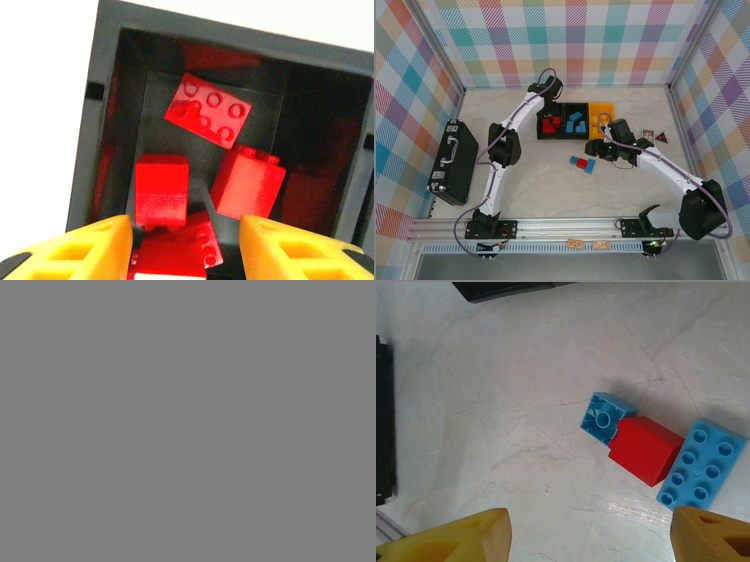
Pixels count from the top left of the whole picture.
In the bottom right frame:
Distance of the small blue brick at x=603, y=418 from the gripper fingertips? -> around 13.1 cm
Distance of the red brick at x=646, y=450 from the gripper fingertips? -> around 10.1 cm
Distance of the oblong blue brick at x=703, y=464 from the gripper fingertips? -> around 11.0 cm
